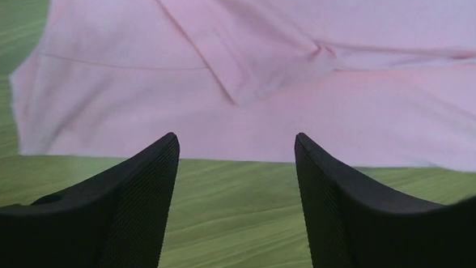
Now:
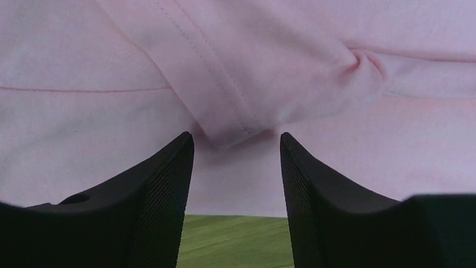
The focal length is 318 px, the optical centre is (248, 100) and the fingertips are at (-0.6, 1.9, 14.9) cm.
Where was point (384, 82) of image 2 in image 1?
[335, 60]
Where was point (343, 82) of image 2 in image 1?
[311, 61]
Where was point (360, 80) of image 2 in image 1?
[320, 59]
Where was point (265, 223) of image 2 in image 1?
[269, 168]
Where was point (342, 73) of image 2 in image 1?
[310, 55]
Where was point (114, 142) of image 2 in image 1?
[171, 103]
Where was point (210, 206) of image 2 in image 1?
[232, 152]
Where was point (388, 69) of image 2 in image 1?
[337, 53]
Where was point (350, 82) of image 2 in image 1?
[315, 61]
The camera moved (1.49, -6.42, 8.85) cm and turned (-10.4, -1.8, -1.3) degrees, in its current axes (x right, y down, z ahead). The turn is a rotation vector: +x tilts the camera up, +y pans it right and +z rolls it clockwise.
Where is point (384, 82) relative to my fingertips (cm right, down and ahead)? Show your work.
Match in image 1: (335, 60)
Lens distortion: small
With the camera's turn undone = (335, 60) rotated by (10.4, 1.8, 1.3) degrees = (351, 1)
Disparity in y = 1 - 82 = -81 px
Pixels from centre = 1 - 100 = -99 px
Depth = (focal length × move down - pixels from centre × move ahead) / disparity = (318 × (-6.42) - (-99) × 8.85) / (-81) = (-2041.56 - (-876.15)) / (-81) = -1165.41 / (-81) = 14.4 cm
Right of the camera = (x - centre x) × depth / focal length = (384 - 248) × 14.4 / 318 = 6.2 cm
Down from the camera = (y - centre y) × depth / focal length = (82 - 100) × 14.4 / 318 = -0.8 cm
Offset = (right, down, depth) - fingertips = (6.2, -0.8, 14.4) - (-0.6, 1.9, 14.9) = (6.8, -2.7, -0.5) cm
Between the fingers? no
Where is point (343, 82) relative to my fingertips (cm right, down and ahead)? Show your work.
Match in image 1: (311, 61)
Lens distortion: small
With the camera's turn undone = (311, 61) rotated by (10.4, 1.8, 1.3) degrees = (326, 2)
Disparity in y = 2 - 82 = -80 px
Pixels from centre = 2 - 100 = -98 px
Depth = (focal length × move down - pixels from centre × move ahead) / disparity = (318 × (-6.42) - (-98) × 8.85) / (-80) = (-2041.56 - (-867.3)) / (-80) = -1174.26 / (-80) = 14.7 cm
Right of the camera = (x - centre x) × depth / focal length = (343 - 248) × 14.7 / 318 = 4.4 cm
Down from the camera = (y - centre y) × depth / focal length = (82 - 100) × 14.7 / 318 = -0.8 cm
Offset = (right, down, depth) - fingertips = (4.4, -0.8, 14.7) - (-0.6, 1.9, 14.9) = (5.0, -2.7, -0.2) cm
Between the fingers? no
